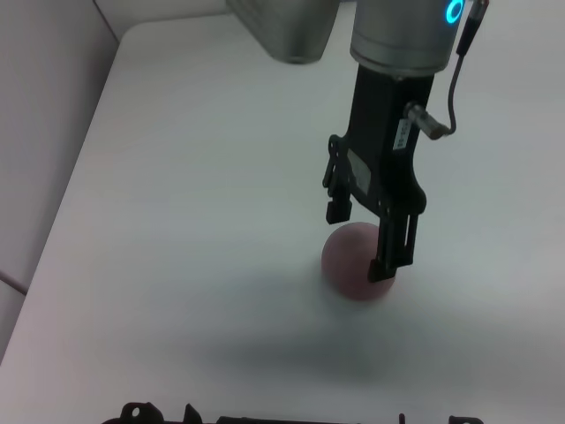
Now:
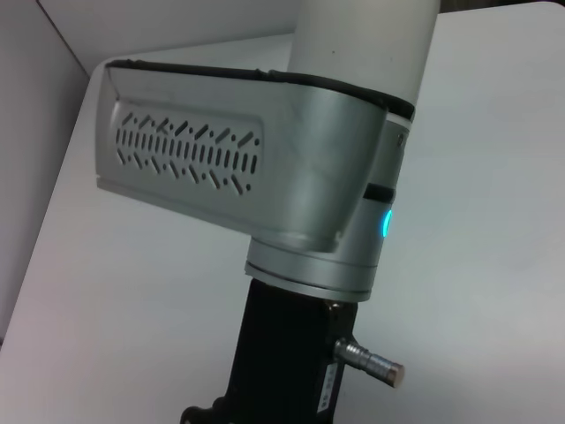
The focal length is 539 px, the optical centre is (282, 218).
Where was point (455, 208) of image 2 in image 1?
[474, 184]
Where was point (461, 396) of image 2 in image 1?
[467, 365]
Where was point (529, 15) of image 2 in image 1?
out of view
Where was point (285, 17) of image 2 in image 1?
out of view
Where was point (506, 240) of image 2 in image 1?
[522, 218]
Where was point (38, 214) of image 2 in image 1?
[65, 172]
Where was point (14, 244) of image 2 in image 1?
[42, 199]
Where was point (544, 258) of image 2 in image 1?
[559, 237]
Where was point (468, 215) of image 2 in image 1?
[486, 192]
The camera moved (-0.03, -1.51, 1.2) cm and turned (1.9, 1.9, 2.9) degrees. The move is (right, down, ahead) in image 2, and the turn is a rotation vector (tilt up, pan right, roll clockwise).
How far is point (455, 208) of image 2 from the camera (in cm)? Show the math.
Match in image 1: (474, 184)
Lens distortion: small
With the camera's turn undone = (474, 184) rotated by (-1.9, -1.9, -2.9) degrees = (452, 193)
Shift in y = 193 - 208 = -15 px
Pixels from centre = 193 - 218 = -25 px
Depth = (focal length * move down - pixels from centre * move ahead) / shift = (539 * (-1.51) - (-25) * 1.2) / (-15) = (-813.89 - (-30)) / (-15) = -783.89 / (-15) = 52.3 cm
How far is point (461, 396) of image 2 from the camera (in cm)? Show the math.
Match in image 1: (467, 365)
Lens distortion: small
With the camera's turn undone = (467, 365) rotated by (-1.9, -1.9, -2.9) degrees = (456, 374)
Shift in y = 374 - 396 = -22 px
Pixels from centre = 374 - 218 = 156 px
Depth = (focal length * move down - pixels from centre * move ahead) / shift = (539 * (-1.51) - 156 * 1.2) / (-22) = (-813.89 - 187.2) / (-22) = -1001.09 / (-22) = 45.5 cm
